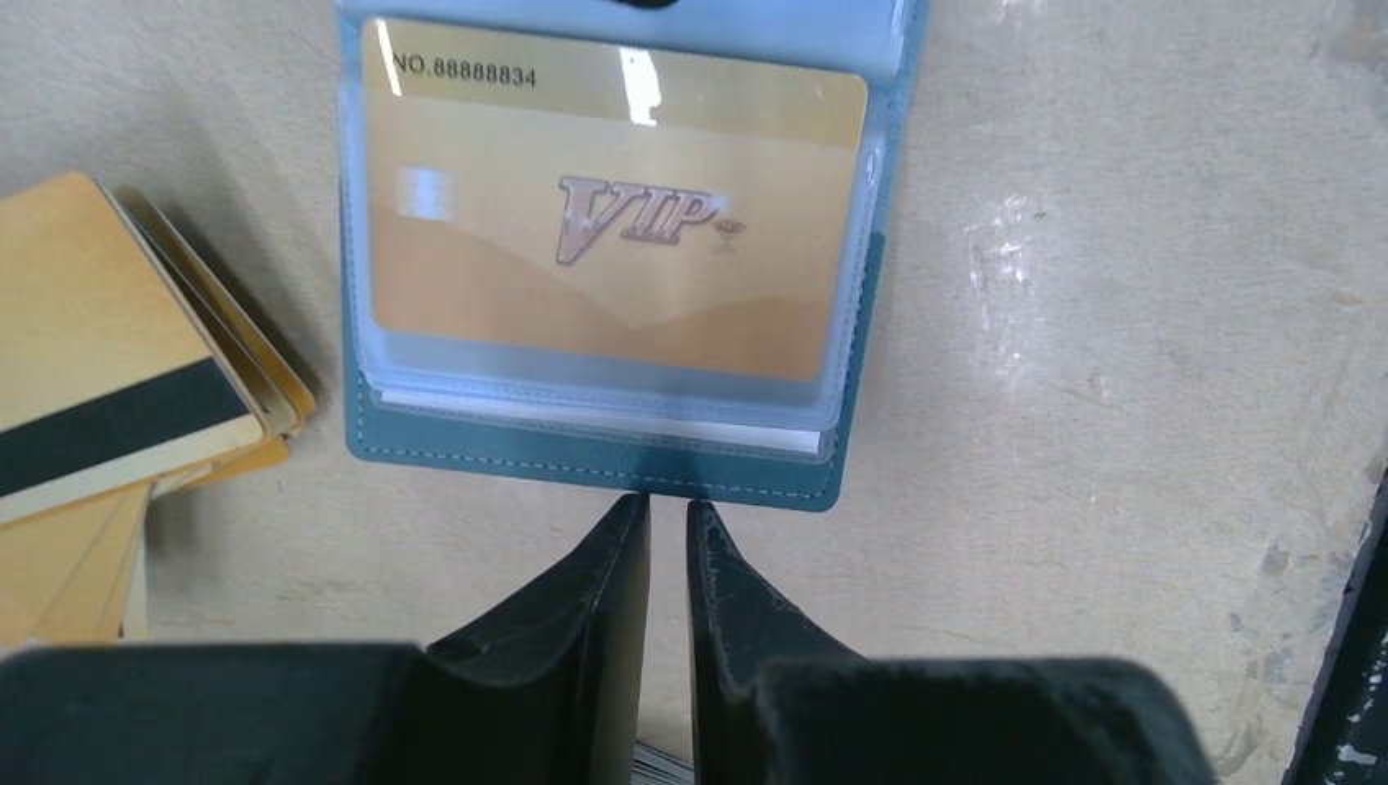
Q: How much is the width of the gold card at column 609, row 180?
A: Roughly 2.1 in.
Q: Give the true size of the gold card at column 609, row 180 along its longest axis.
A: Estimated 3.3 in.
Q: How far does the gold card at column 609, row 180 lie from the point of view of this shot?
A: The camera is 4.8 in from the gold card at column 609, row 180.
